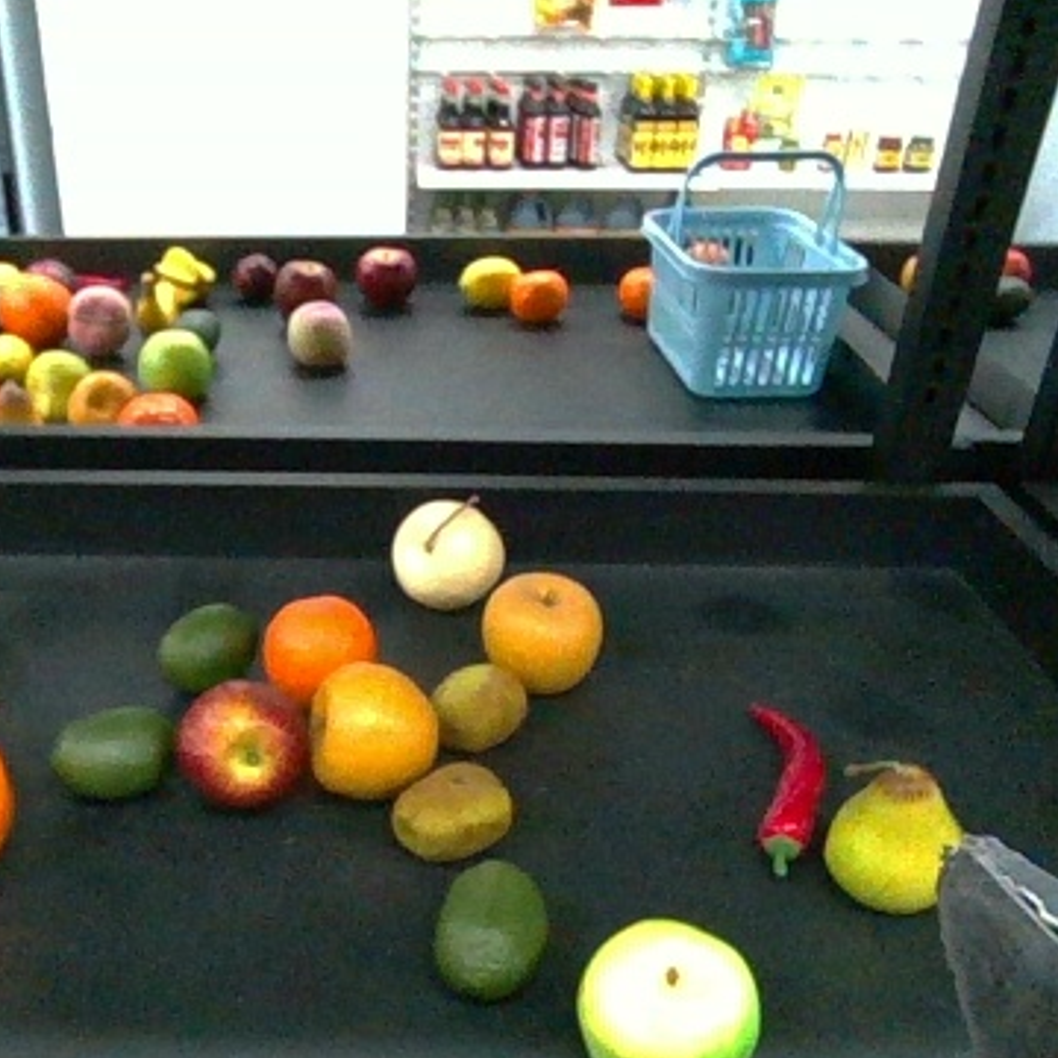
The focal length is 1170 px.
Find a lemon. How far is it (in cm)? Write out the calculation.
Position in the image: (894, 836)
Endpoints: (868, 909), (916, 764)
Span in pixels = √((916 − 868)² + (909 − 764)²) = 153 px
True span ≈ 8.5 cm
Depth = focal length × true span ÷ span in pixels = 1170 × 8.5 ÷ 153 = 65.0 cm
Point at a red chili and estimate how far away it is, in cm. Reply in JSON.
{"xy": [792, 783], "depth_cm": 71.7}
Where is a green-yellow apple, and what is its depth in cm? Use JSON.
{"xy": [668, 1012], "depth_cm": 52.6}
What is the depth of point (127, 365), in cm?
140.6
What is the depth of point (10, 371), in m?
1.320
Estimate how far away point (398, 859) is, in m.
0.687
